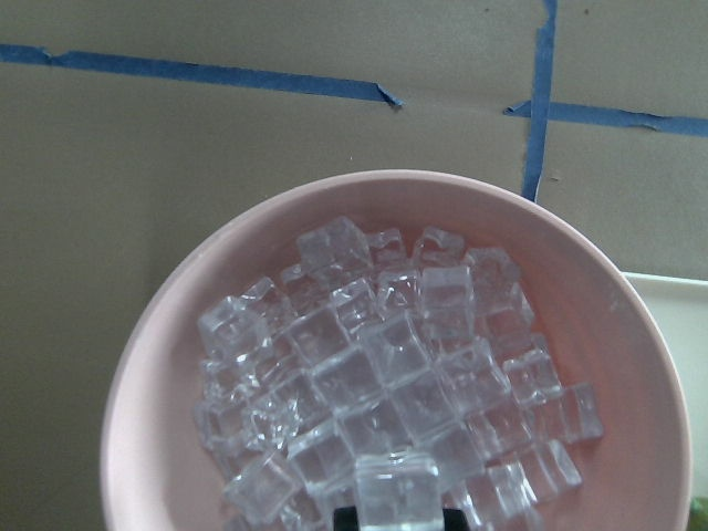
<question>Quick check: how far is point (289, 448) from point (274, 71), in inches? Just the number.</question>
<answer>7.7</answer>
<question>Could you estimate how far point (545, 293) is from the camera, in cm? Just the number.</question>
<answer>21.6</answer>
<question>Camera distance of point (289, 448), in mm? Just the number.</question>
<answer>211</answer>
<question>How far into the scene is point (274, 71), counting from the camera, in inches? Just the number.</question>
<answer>11.1</answer>
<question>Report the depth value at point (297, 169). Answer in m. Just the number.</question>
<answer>0.280</answer>
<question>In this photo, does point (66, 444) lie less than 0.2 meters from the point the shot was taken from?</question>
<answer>no</answer>
